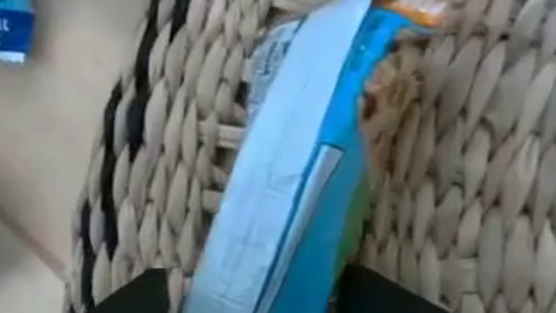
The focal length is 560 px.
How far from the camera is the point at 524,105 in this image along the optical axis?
105 mm

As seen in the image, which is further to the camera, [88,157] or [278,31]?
[88,157]

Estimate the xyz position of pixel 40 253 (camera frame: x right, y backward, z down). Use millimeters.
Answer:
(-65, -145, 27)

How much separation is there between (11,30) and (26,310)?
78 millimetres

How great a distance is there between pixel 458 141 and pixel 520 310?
3.2 centimetres

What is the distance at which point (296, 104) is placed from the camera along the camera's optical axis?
92 mm

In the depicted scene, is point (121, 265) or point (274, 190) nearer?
point (274, 190)

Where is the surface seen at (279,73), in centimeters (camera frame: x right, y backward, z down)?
(0.0, -9.7, -1.4)

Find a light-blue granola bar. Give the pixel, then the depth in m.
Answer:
(291, 176), 0.088 m

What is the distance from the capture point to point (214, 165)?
0.403ft

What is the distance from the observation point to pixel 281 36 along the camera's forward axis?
0.106 m

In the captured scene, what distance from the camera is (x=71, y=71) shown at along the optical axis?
14.5 cm

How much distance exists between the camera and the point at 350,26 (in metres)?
0.093

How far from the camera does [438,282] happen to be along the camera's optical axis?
0.106m

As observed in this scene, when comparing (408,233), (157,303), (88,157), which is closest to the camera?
(157,303)

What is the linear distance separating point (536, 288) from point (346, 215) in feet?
0.119

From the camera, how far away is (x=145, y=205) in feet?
0.419
